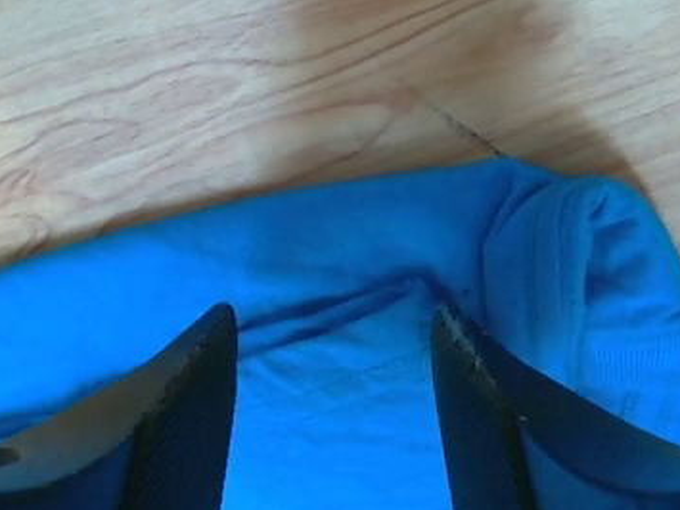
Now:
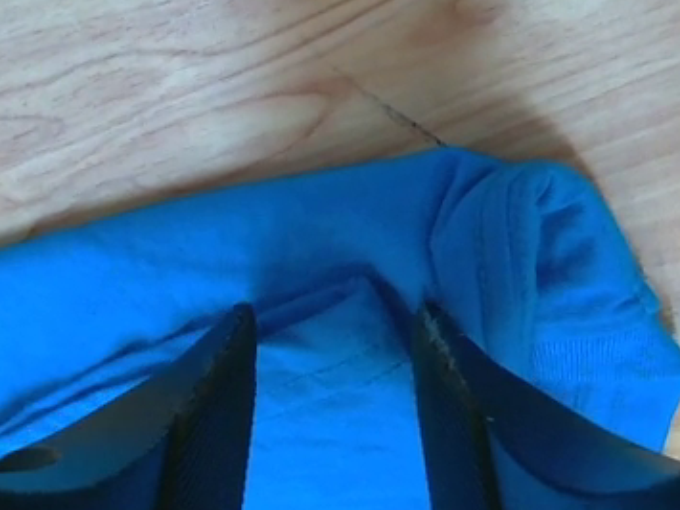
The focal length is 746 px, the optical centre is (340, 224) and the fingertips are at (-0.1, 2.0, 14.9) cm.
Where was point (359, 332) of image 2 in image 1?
[415, 331]
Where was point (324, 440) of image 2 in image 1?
[376, 436]
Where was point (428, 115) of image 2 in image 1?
[488, 127]
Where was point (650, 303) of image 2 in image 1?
out of view
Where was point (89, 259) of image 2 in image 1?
[154, 256]
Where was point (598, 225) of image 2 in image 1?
[651, 237]
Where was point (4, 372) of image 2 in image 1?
[71, 363]
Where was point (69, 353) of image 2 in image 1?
[132, 346]
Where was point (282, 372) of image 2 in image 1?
[337, 369]
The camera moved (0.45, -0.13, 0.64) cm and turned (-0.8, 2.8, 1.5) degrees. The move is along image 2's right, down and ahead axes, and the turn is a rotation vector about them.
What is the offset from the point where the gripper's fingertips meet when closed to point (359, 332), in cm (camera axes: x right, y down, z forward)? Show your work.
In image 1: (415, 331)
Lens distortion: small
With the camera's turn undone = (415, 331) rotated by (0.8, -2.8, -1.5) degrees = (381, 318)
Parallax in x = 381 - 359 = 22 px
Pixels from centre = 381 - 340 = 41 px
Depth = (focal length * move right - pixels from centre * move ahead) / parallax = (746 * 0.45 - 41 * 0.64) / 22 = (335.7 - 26.24) / 22 = 309.46 / 22 = 14.1 cm
Right of the camera = (x - centre x) * depth / focal length = (359 - 340) * 14.1 / 746 = 0.4 cm
Down from the camera = (y - centre y) * depth / focal length = (332 - 224) * 14.1 / 746 = 2.0 cm
Offset = (right, down, depth) - fingertips = (0.4, 2.0, 14.1) - (-0.1, 2.0, 14.9) = (0.5, 0.0, -0.8) cm
Between the fingers? yes
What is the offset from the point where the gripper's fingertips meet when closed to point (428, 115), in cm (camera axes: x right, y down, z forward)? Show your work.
In image 1: (488, 127)
Lens distortion: small
With the camera's turn undone = (488, 127) rotated by (0.8, -2.8, -1.5) degrees = (448, 114)
Parallax in x = 448 - 428 = 20 px
Pixels from centre = 448 - 340 = 108 px
Depth = (focal length * move right - pixels from centre * move ahead) / parallax = (746 * 0.45 - 108 * 0.64) / 20 = (335.7 - 69.12) / 20 = 266.58 / 20 = 13.3 cm
Right of the camera = (x - centre x) * depth / focal length = (428 - 340) * 13.3 / 746 = 1.6 cm
Down from the camera = (y - centre y) * depth / focal length = (115 - 224) * 13.3 / 746 = -1.9 cm
Offset = (right, down, depth) - fingertips = (1.6, -1.9, 13.3) - (-0.1, 2.0, 14.9) = (1.7, -3.9, -1.6) cm
Between the fingers? no
